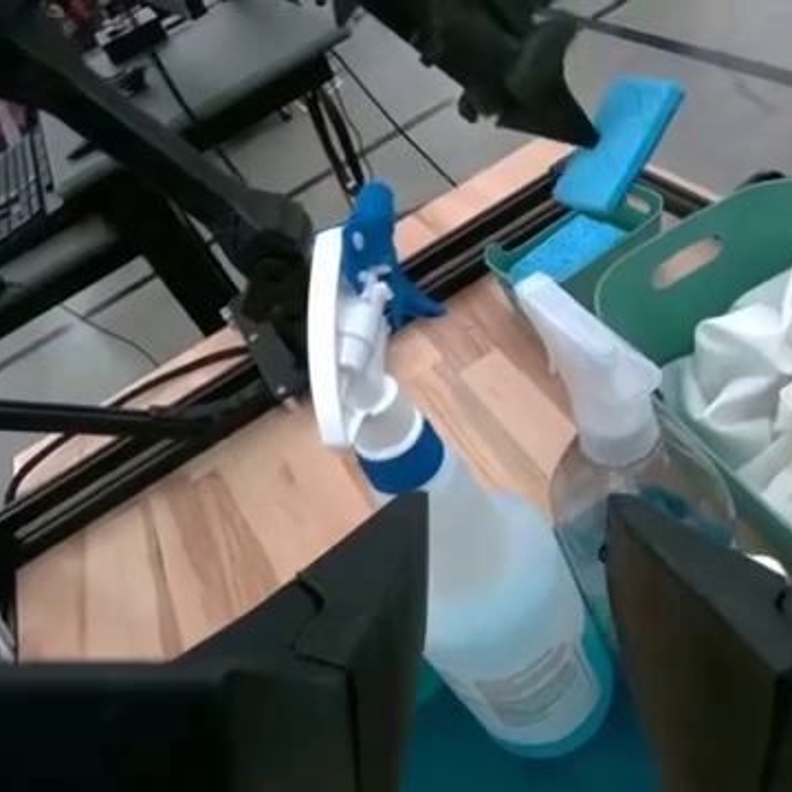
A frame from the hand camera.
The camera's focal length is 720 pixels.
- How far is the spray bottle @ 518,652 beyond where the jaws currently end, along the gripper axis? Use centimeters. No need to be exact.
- approx. 17cm
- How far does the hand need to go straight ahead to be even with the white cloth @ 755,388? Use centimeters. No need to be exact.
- approx. 33cm
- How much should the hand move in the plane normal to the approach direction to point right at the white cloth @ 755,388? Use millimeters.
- 181mm right and 96mm down
